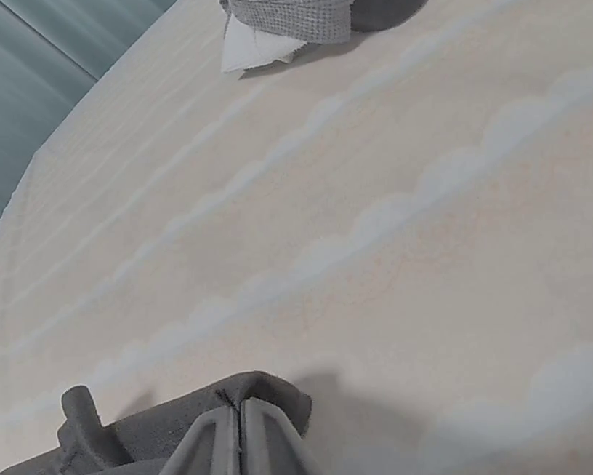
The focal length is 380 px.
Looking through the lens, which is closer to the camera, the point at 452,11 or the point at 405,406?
the point at 405,406

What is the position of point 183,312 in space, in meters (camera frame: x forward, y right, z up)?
(0.176, -0.054, -0.037)

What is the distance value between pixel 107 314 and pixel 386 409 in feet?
0.62

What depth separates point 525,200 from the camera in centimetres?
10.9

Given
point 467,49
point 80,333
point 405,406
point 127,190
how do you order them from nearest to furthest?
point 405,406, point 467,49, point 80,333, point 127,190

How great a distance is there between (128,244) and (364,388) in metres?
0.20

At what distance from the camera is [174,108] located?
0.35m

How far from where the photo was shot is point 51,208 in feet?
1.59

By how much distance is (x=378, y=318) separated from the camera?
120 millimetres

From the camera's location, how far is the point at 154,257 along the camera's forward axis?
0.728 feet

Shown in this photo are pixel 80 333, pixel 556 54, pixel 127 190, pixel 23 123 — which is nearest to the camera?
pixel 556 54

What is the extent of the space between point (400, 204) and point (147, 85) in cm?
49.5

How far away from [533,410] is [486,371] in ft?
0.05

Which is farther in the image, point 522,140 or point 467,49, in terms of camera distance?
point 467,49

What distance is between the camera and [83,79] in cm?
134.5

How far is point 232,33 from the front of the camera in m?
0.26

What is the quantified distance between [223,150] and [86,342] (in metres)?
0.16

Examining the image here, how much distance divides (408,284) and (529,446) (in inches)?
2.27

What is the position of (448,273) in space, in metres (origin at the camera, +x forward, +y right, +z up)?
(0.113, 0.046, -0.011)

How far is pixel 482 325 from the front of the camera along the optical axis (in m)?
0.10

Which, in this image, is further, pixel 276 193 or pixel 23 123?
pixel 23 123

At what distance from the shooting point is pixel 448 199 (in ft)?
0.41

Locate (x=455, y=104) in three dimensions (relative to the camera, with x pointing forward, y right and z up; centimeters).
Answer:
(14.3, 6.5, 5.2)
